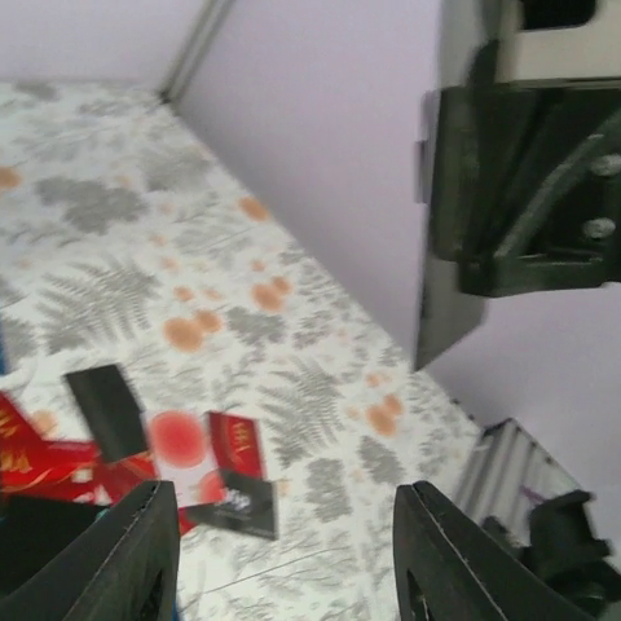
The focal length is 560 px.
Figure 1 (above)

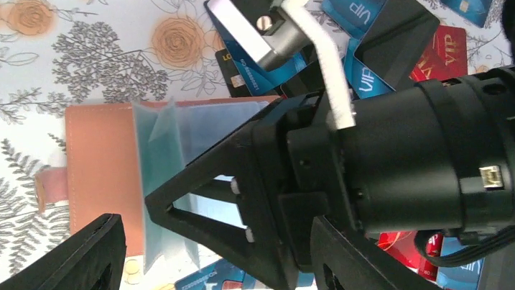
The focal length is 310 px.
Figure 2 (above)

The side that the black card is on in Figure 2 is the right.
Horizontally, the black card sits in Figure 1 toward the left.
